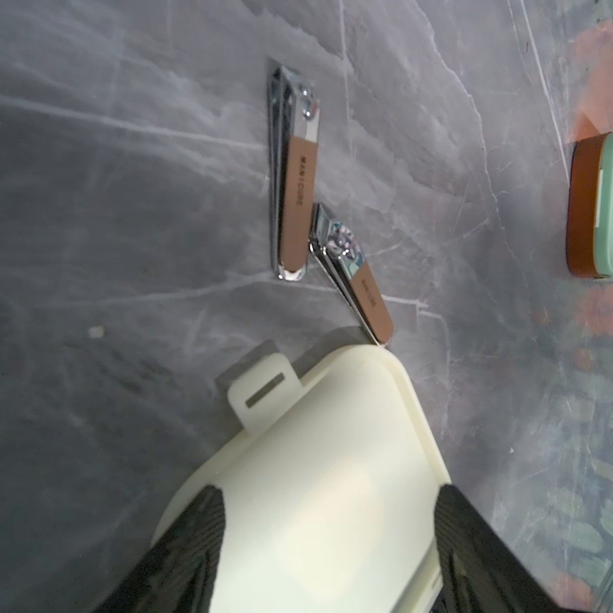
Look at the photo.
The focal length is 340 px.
Question: How much farther forward along the gripper's pointing direction is the lid at (323, 424) than the fingertips?
Answer: 3.0 cm

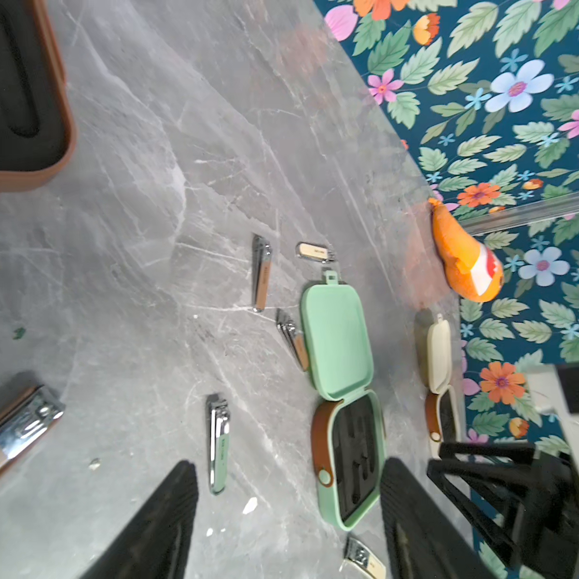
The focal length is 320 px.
Question: How much farther forward along the gripper's pointing direction is the clipper at (219, 431) than the fingertips?
Answer: 9.4 cm

